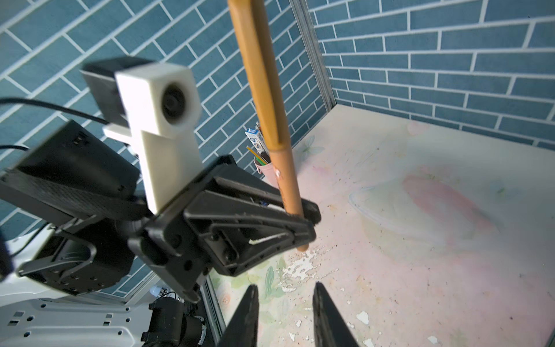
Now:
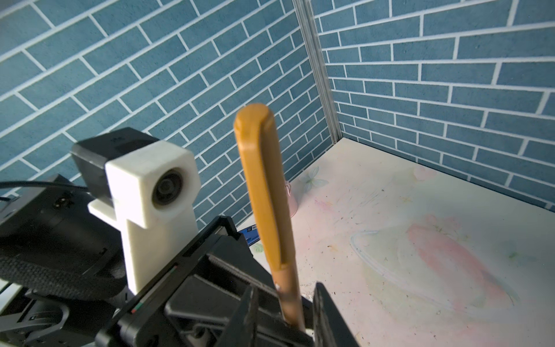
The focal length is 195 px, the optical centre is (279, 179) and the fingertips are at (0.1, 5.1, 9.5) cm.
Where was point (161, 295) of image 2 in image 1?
[178, 207]
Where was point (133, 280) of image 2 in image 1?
[153, 198]
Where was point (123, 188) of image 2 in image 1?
[135, 96]
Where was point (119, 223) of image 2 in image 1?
[134, 139]
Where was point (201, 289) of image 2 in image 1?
[213, 199]
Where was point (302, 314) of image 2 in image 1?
[302, 208]
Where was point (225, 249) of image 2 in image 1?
[230, 173]
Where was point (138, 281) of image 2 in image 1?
[157, 200]
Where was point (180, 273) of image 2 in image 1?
[193, 192]
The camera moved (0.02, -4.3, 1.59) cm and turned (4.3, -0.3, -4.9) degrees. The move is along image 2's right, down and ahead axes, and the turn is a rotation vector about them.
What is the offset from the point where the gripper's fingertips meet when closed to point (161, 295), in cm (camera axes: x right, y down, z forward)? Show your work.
Match in image 1: (178, 207)
Lens distortion: small
With the camera's turn undone = (178, 207) rotated by (-4.3, 0.3, 4.9) degrees = (175, 213)
Shift in y = 213 − 295 = -82 px
Pixels from centre = 213 − 179 = 34 px
Depth = (focal length × move down − pixels from centre × move ahead) / shift = (195 × (-4.3) − 34 × 1.59) / (-82) = (-838.5 − 54.06) / (-82) = -892.56 / (-82) = 10.9 cm
Right of the camera ≈ -6.7 cm
Down from the camera ≈ 6.1 cm
Offset = (right, down, depth) − fingertips = (-6.7, 6.1, 10.9) − (0.1, 5.1, 9.5) = (-6.8, 1.0, 1.4) cm
Between the fingers? no
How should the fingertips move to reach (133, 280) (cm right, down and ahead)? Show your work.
Match in image 1: (153, 198)
Lens distortion: small
With the camera's turn undone = (153, 198) rotated by (-4.3, 0.3, 4.9) degrees = (152, 202)
Shift in y = 202 − 280 = -78 px
Pixels from centre = 202 − 179 = 23 px
Depth = (focal length × move down − pixels from centre × move ahead) / shift = (195 × (-4.3) − 23 × 1.59) / (-78) = (-838.5 − 36.57) / (-78) = -875.07 / (-78) = 11.2 cm
Right of the camera ≈ -8.4 cm
Down from the camera ≈ 5.4 cm
Offset = (right, down, depth) − fingertips = (-8.4, 5.4, 11.2) − (0.1, 5.1, 9.5) = (-8.5, 0.3, 1.7) cm
Between the fingers? no
